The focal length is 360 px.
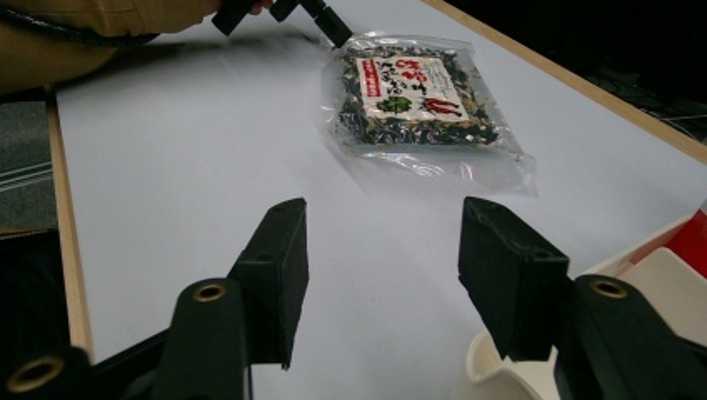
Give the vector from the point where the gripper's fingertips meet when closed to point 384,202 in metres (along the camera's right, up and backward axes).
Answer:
(0.016, 0.005, -0.172)

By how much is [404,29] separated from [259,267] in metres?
0.505

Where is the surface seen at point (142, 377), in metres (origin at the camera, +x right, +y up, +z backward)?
(-0.036, -0.031, -0.062)

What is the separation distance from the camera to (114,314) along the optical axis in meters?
0.215

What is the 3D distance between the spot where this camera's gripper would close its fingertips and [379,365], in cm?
12.6

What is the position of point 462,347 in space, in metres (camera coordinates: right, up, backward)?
(0.065, -0.087, -0.213)

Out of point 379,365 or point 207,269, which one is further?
point 207,269

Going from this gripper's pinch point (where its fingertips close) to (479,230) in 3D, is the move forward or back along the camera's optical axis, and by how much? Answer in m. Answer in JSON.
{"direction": "back", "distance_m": 0.024}

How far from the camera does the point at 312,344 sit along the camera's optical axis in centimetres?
20.9

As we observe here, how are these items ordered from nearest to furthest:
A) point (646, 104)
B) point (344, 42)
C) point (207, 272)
1. point (207, 272)
2. point (344, 42)
3. point (646, 104)

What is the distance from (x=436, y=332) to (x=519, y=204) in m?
0.136

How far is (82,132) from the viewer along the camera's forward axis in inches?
12.51

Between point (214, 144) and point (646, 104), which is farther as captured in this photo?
point (646, 104)

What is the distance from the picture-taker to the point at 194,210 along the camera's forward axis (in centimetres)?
26.9

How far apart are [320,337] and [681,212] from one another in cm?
31.2

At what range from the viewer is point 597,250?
26.6 cm

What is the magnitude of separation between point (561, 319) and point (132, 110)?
15.09 inches

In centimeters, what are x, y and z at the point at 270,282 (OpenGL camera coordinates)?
(-1.6, -1.6, -6.9)

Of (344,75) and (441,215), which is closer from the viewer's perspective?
(441,215)

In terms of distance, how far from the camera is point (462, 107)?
13.96 inches

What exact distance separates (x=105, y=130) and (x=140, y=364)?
32.9 cm

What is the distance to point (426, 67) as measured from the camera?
39.9 cm

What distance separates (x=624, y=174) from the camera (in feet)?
1.067

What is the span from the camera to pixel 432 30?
0.500 metres

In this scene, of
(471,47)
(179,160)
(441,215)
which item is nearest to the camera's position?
(441,215)

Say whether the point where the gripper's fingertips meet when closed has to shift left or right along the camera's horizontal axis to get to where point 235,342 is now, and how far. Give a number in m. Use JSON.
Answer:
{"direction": "left", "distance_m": 0.026}

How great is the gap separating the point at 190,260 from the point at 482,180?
0.770ft
